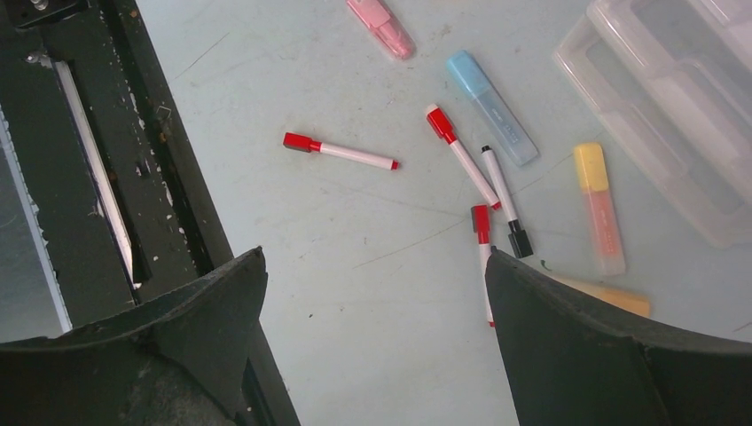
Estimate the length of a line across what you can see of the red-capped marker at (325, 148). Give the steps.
Real span ~ 10.6 cm
Edge pixels: (284, 139), (398, 164)
Span in pixels = sqrt((398 - 284)**2 + (164 - 139)**2) = 117 px
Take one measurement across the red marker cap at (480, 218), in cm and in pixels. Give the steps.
Real span ~ 3.4 cm
Edge pixels: (479, 205), (484, 243)
Span in pixels = sqrt((484 - 479)**2 + (243 - 205)**2) = 38 px
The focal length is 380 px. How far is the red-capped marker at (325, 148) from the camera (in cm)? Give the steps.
Depth = focal length * real span / span in pixels = 380 * 10.6 / 117 = 34.4 cm
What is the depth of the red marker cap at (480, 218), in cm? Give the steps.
Depth = focal length * real span / span in pixels = 380 * 3.4 / 38 = 34.0 cm
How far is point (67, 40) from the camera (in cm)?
37.1
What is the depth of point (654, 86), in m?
0.284
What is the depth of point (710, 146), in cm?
27.6
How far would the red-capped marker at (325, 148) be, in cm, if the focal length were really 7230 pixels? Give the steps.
Depth = focal length * real span / span in pixels = 7230 * 10.6 / 117 = 655.0 cm
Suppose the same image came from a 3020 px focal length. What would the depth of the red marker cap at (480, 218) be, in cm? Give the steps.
Depth = focal length * real span / span in pixels = 3020 * 3.4 / 38 = 270.2 cm
